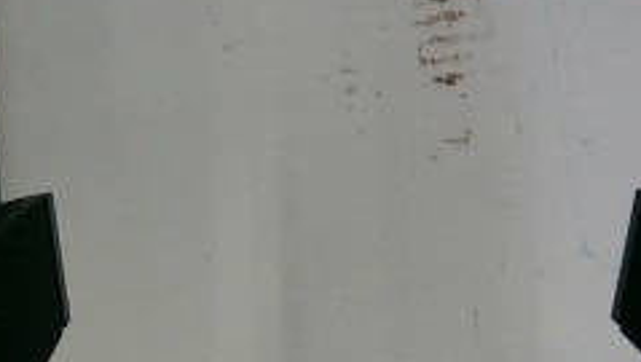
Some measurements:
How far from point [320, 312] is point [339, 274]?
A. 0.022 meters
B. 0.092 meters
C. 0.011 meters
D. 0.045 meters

A

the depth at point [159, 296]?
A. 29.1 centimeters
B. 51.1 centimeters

A

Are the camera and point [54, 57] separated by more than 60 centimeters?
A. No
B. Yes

A

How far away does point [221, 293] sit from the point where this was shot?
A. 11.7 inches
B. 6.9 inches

A

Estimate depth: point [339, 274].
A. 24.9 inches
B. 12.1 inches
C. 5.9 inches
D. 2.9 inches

B

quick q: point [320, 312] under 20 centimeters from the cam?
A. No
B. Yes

A

